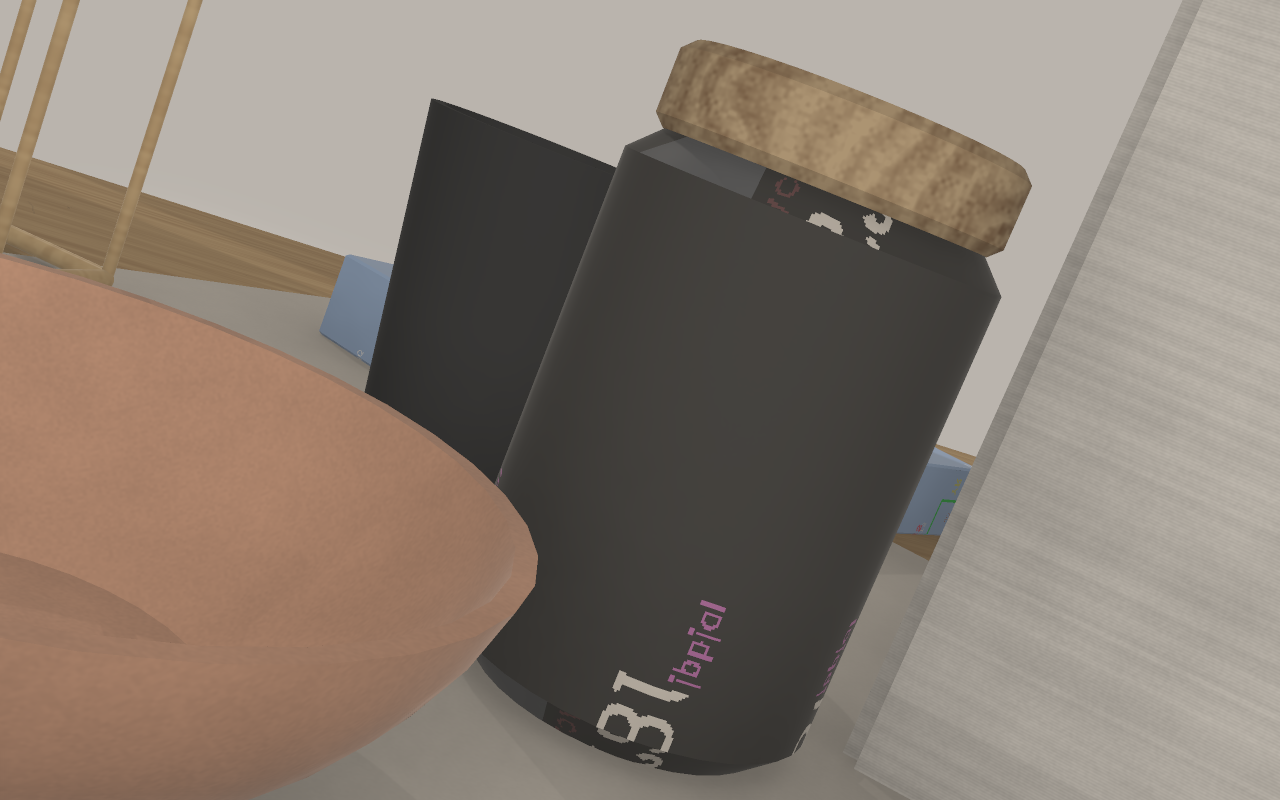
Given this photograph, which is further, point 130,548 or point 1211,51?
point 1211,51

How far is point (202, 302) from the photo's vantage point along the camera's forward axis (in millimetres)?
405

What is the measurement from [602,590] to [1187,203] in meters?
0.116

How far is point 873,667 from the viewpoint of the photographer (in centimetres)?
31.7

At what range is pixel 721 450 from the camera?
0.673 ft

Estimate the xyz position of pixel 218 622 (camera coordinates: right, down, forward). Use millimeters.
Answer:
(-59, 31, 195)

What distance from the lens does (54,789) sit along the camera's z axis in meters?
0.119

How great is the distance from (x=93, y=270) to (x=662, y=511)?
0.223 m

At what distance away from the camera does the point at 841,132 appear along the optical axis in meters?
0.199

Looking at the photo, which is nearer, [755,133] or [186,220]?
[755,133]

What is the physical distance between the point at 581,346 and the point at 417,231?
101 millimetres

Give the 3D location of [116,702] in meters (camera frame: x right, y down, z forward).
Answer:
(-0.042, 0.025, 0.112)

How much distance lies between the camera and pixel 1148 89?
0.236 metres

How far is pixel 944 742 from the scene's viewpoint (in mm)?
248

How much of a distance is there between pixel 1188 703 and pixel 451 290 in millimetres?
167

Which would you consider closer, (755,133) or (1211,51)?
(755,133)

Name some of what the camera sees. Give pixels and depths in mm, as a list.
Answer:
- jar (742, 407): 204 mm

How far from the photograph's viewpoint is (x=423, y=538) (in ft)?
0.636
